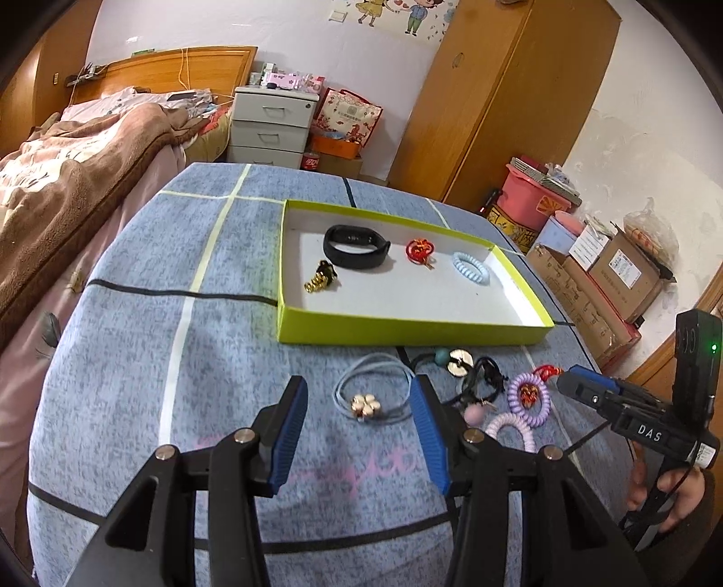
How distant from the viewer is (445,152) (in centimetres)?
107.0

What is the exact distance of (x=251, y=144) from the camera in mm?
1089

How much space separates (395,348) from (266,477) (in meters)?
0.152

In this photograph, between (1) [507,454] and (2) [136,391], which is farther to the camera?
(2) [136,391]

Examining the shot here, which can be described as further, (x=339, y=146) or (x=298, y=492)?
(x=339, y=146)

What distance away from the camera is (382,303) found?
0.233 m

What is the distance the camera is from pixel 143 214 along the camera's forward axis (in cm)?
21.8

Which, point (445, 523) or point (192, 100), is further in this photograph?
point (192, 100)

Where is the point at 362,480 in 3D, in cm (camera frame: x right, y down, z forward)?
(0.2, 9.2, 13.0)

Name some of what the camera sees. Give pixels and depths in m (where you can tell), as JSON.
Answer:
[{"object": "silver disc", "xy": [461, 364], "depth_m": 0.201}, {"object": "light-blue coil band", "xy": [471, 267]}, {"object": "red knot charm", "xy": [420, 251], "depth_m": 0.298}, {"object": "pink bead", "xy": [473, 413], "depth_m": 0.173}, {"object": "lighter pink coil", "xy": [513, 429], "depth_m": 0.181}, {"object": "blue-grey cloth", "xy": [136, 343], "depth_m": 0.134}]

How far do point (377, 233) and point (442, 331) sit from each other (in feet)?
0.431

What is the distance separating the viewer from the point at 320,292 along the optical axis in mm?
220

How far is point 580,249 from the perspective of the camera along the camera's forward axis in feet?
2.515

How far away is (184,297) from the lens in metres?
0.172

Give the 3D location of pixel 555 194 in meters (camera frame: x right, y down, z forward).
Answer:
(0.823, -0.485, 0.864)

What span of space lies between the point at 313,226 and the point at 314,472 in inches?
9.01

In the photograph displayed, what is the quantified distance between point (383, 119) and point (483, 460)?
6.233ft

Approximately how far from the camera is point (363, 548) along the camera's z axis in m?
0.101
